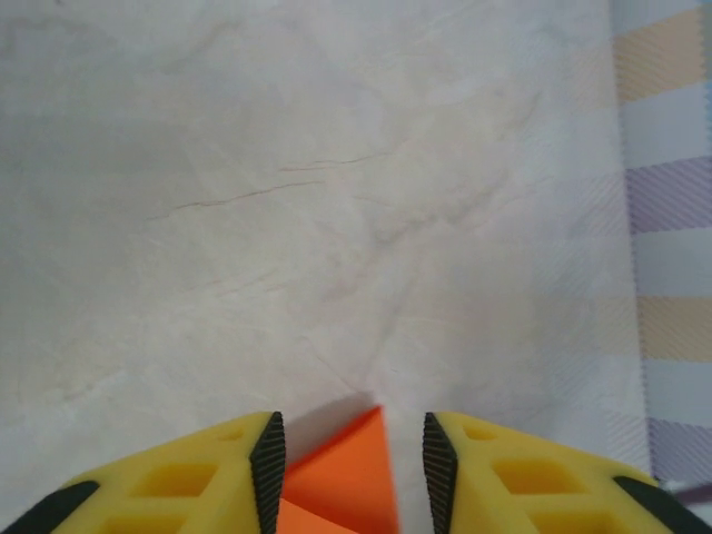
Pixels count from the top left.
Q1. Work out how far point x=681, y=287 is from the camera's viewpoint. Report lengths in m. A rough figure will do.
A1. 0.56 metres

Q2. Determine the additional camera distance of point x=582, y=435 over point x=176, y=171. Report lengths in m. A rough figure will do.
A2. 0.25 metres

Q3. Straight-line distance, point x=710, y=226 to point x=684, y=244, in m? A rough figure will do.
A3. 0.03 metres

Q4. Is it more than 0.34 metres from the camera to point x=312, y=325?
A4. No

